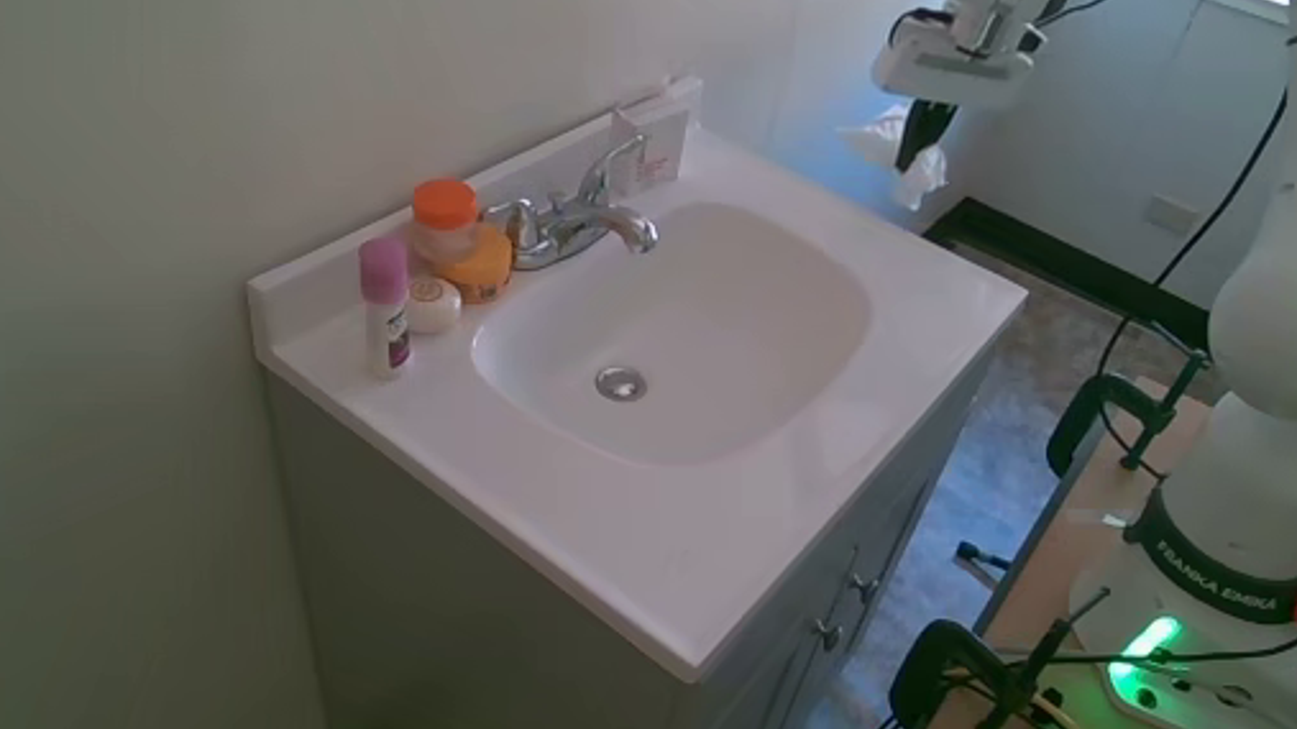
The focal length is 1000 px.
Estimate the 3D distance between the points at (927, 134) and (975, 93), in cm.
7.0
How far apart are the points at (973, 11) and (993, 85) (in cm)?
11.9
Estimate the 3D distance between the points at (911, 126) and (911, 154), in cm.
3.4
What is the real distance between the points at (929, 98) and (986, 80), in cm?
6.8
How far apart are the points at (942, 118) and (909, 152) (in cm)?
5.3
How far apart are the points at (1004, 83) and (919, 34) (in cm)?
14.7
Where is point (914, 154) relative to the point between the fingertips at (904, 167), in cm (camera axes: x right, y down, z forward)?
0.7, -1.1, -2.3
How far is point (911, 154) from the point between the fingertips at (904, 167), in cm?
2.7
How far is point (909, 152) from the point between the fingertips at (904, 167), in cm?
3.1
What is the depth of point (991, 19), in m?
1.089
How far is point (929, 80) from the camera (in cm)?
114.8
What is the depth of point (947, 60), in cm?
114.0
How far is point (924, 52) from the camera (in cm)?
112.3
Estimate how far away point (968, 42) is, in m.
1.107
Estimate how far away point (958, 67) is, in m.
1.151
